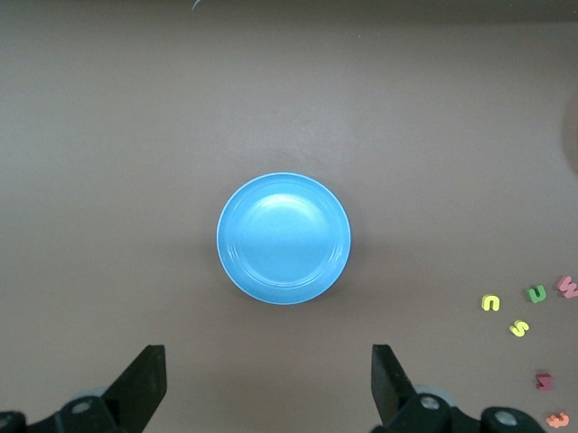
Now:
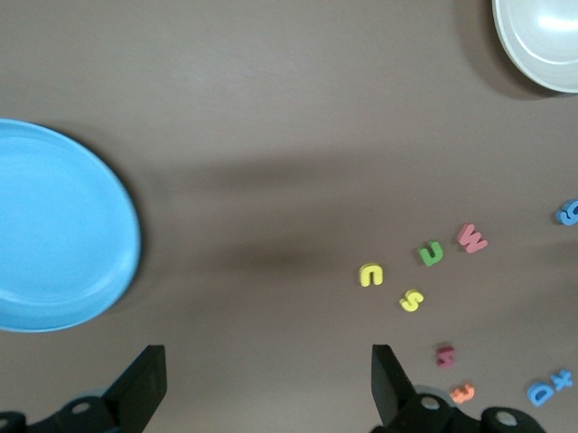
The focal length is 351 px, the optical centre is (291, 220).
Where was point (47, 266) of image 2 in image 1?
[284, 262]
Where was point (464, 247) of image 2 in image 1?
[563, 293]
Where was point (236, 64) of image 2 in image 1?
[421, 154]
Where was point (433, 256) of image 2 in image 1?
[538, 296]
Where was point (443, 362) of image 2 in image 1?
[542, 386]
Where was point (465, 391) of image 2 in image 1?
[560, 418]
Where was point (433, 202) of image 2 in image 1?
[540, 256]
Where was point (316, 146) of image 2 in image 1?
[463, 208]
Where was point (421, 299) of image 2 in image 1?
[527, 328]
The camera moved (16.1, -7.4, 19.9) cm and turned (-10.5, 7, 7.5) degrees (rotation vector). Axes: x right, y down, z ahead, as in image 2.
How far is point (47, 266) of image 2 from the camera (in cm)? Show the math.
Match in image 1: (284, 262)
Lens distortion: small
With the camera's turn undone = (284, 262) rotated by (10.5, -7, -7.5) degrees = (242, 201)
Disparity in x = 242 - 47 = 195 px
Pixels from centre = 242 - 291 = -49 px
Depth = (focal length · move right - pixels from centre · move ahead) / disparity = (351 · 16.1 - (-49) · 19.9) / 195 = (5651.1 - (-975.1)) / 195 = 6626.2 / 195 = 34.0 cm
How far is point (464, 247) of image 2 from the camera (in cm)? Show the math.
Match in image 1: (563, 293)
Lens distortion: small
With the camera's turn undone = (563, 293) rotated by (10.5, -7, -7.5) degrees = (500, 195)
Disparity in y = 195 - 247 = -52 px
Pixels from centre = 195 - 220 = -25 px
Depth = (focal length · move down - pixels from centre · move ahead) / disparity = (351 · (-7.4) - (-25) · 19.9) / (-52) = (-2597.4 - (-497.5)) / (-52) = -2099.9 / (-52) = 40.4 cm
